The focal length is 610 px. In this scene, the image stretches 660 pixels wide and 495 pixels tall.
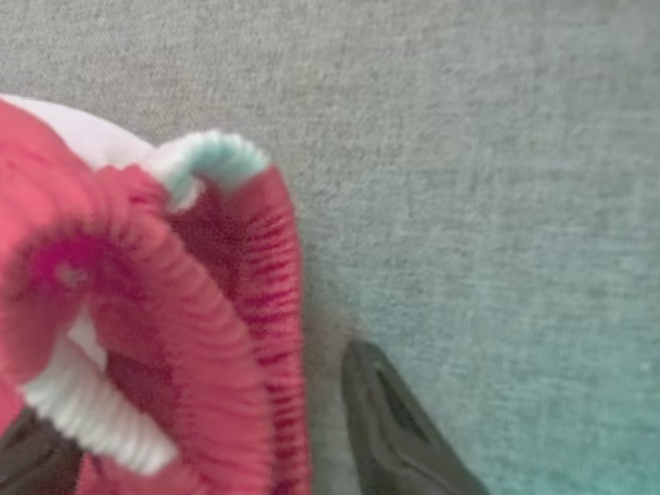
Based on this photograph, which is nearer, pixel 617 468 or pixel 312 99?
pixel 617 468

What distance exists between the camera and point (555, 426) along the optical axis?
85 mm

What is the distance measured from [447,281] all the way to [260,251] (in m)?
0.029

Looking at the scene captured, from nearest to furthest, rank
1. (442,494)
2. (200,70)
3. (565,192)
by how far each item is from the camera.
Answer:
(442,494) < (565,192) < (200,70)

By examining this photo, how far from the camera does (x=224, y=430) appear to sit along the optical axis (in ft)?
0.263

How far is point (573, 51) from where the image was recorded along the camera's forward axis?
10.5 cm

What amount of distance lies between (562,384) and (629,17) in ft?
0.189

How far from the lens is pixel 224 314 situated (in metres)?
0.080

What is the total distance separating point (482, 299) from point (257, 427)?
0.038m

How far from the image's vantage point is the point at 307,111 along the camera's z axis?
116 mm

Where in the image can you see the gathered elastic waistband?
(163, 314)

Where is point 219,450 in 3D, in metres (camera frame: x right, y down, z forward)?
(-0.015, 0.028, 0.080)

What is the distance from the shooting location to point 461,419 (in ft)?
0.292

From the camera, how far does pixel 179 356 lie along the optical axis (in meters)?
0.081

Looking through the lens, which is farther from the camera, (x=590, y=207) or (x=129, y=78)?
(x=129, y=78)

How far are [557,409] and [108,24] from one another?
0.416 feet

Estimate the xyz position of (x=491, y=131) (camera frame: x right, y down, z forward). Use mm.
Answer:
(25, -18, 104)

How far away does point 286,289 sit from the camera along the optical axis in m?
0.090
